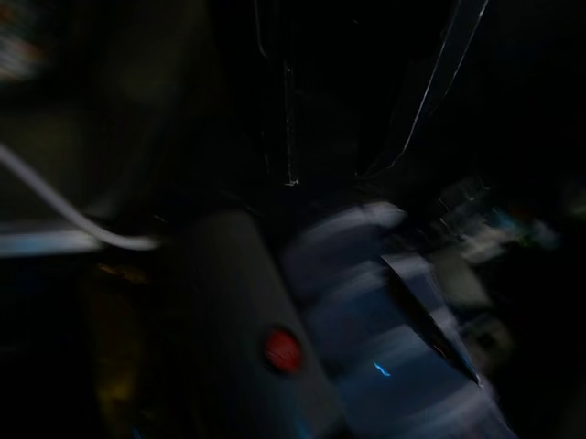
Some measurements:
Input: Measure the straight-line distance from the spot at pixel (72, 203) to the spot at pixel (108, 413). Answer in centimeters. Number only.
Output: 23.1
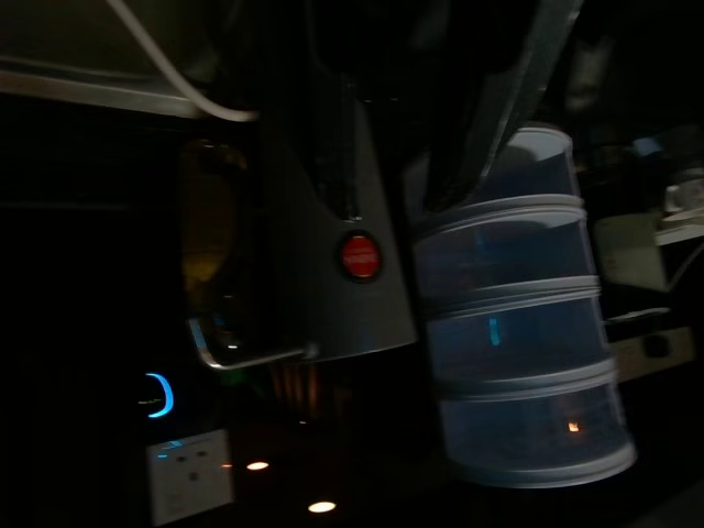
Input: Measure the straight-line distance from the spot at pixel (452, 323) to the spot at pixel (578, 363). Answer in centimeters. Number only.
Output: 15.1
